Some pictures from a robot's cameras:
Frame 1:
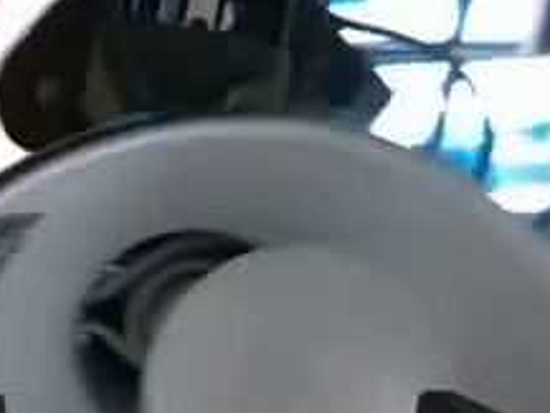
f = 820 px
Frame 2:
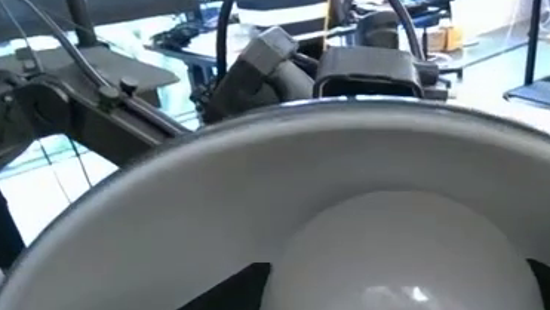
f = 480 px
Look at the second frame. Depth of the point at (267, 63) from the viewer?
28.3 centimeters

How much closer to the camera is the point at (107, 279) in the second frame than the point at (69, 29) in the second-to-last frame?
25.3 centimeters

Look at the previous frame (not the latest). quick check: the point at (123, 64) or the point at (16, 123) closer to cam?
The point at (123, 64)

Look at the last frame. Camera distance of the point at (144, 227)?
8.4 centimeters

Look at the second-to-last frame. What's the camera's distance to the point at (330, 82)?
34.4 centimeters

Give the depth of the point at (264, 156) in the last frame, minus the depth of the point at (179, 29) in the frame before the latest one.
-17.4 centimeters

